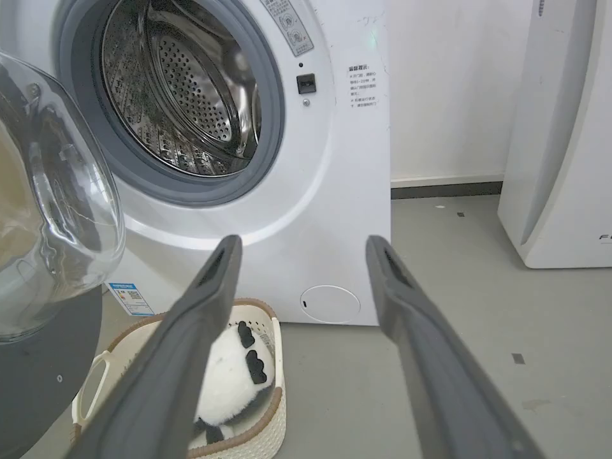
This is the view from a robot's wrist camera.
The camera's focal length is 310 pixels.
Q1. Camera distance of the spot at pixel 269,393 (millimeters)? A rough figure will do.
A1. Roughly 512 mm

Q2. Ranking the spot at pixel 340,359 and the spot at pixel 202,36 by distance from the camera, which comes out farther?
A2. The spot at pixel 202,36

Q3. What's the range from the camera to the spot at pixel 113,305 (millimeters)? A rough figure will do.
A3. Roughly 836 mm

